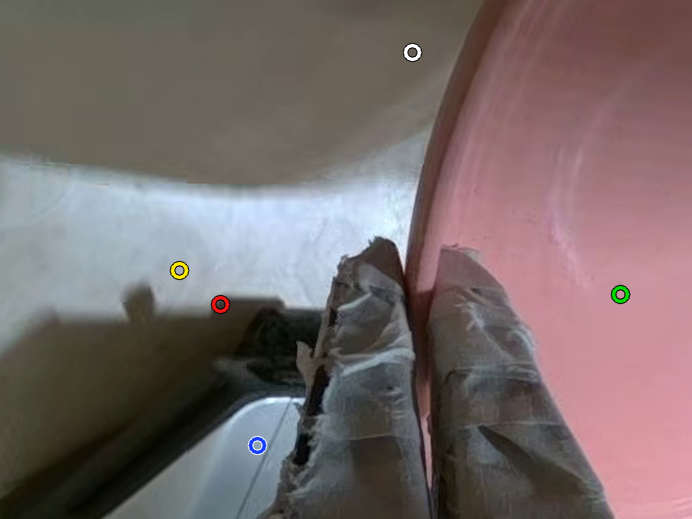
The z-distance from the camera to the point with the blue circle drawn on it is 0.478 m.
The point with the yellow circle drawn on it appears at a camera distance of 0.689 m.
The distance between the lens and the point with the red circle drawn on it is 0.712 m.
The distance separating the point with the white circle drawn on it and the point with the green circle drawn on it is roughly 0.117 m.
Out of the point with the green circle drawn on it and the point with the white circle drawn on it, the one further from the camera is the point with the white circle drawn on it.
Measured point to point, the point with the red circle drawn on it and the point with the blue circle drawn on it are 0.251 m apart.
